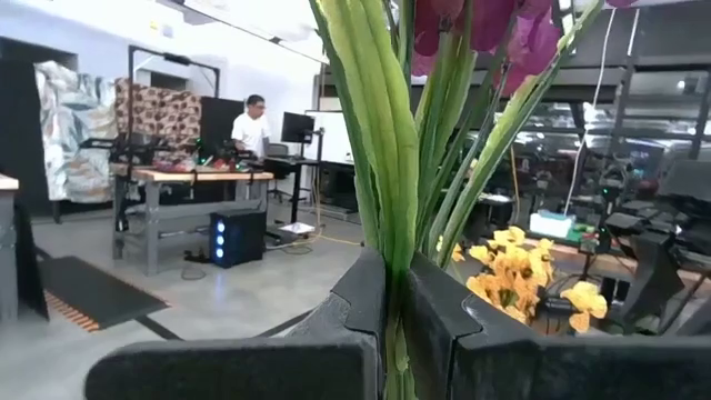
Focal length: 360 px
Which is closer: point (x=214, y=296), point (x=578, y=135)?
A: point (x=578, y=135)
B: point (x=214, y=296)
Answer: B
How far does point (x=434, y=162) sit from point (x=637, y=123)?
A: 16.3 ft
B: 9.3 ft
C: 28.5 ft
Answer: A
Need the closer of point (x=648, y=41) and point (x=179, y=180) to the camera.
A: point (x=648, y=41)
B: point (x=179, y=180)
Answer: B
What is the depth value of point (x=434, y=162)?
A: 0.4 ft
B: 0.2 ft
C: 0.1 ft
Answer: A
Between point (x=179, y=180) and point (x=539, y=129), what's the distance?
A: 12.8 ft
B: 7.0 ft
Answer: A
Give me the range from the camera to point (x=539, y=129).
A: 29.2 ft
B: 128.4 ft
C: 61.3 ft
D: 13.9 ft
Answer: D
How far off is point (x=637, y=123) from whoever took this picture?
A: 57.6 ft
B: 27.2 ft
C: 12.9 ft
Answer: C
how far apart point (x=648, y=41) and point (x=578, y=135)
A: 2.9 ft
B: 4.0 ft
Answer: B
